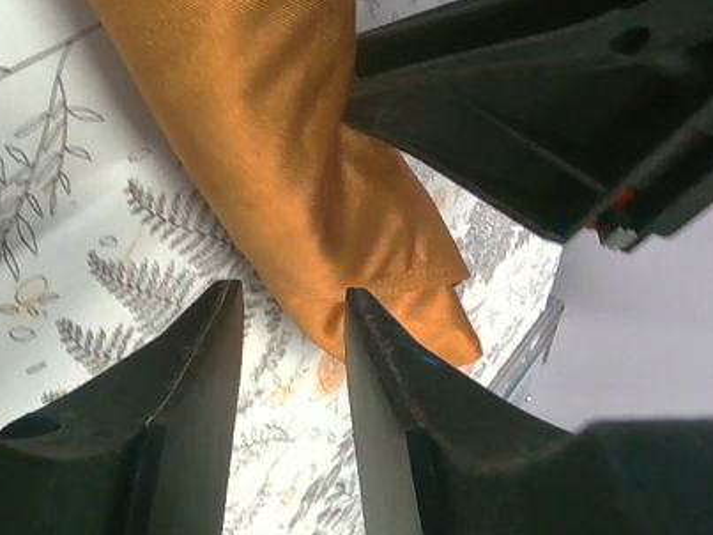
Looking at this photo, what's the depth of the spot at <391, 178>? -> 21.9 cm.
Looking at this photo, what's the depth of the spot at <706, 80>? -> 17.0 cm.
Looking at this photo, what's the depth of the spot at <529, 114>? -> 19.2 cm.
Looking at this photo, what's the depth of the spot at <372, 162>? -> 20.9 cm.
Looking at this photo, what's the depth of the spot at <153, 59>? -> 12.3 cm.
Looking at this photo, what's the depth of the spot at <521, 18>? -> 19.8 cm.
